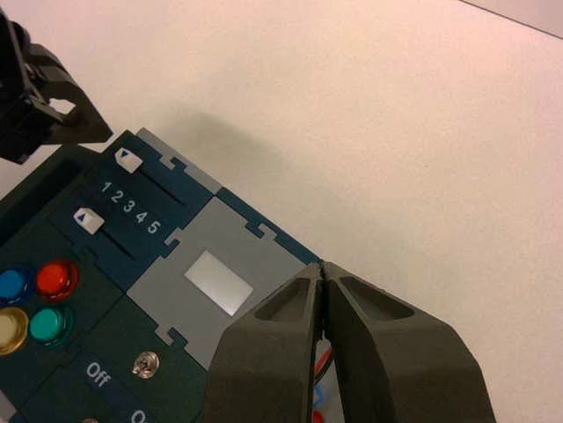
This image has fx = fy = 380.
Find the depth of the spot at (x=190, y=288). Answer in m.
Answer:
Roughly 0.276m.
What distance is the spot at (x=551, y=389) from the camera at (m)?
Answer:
Looks like 0.295m.
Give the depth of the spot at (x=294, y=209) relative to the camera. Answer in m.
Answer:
The spot at (x=294, y=209) sits about 0.383m away.
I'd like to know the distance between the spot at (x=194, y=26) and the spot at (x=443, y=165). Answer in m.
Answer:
Straight line: 0.366m.
